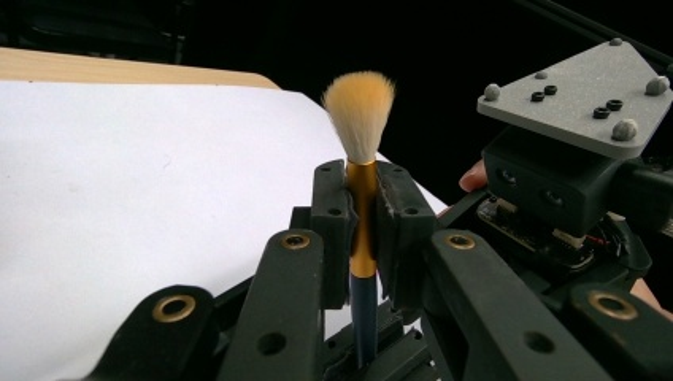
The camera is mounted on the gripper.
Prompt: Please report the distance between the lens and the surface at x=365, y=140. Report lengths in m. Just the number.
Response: 0.091

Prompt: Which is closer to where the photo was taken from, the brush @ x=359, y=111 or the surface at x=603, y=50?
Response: brush @ x=359, y=111

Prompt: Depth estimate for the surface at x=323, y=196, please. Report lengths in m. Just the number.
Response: 0.090

